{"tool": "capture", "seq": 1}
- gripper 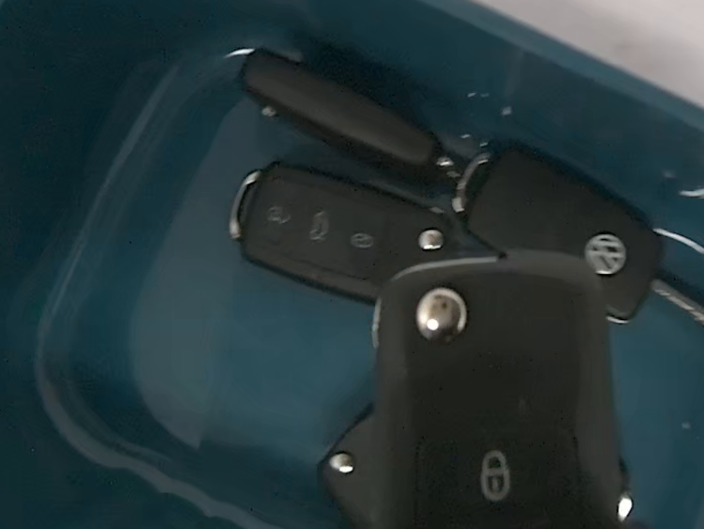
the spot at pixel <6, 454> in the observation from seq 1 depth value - 209 millimeters
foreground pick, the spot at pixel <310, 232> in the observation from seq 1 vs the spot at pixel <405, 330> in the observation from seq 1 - The spot at pixel <405, 330> in the observation from seq 1
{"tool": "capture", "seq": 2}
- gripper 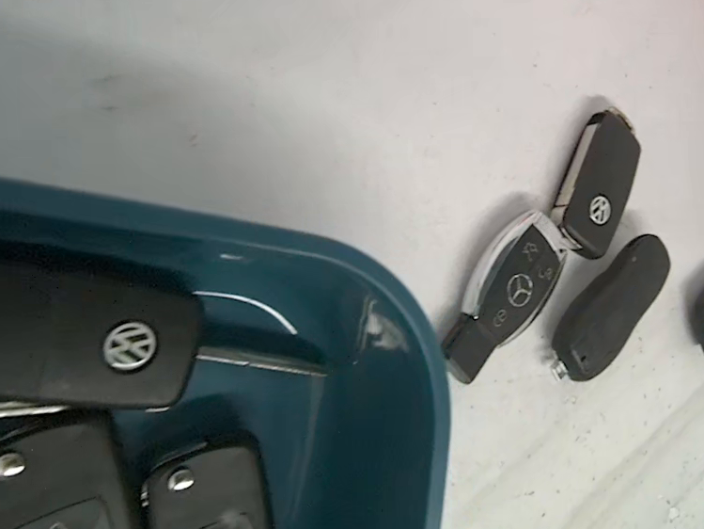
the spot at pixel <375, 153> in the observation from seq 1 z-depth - 192 millimeters
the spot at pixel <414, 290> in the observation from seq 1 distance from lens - 85 millimeters
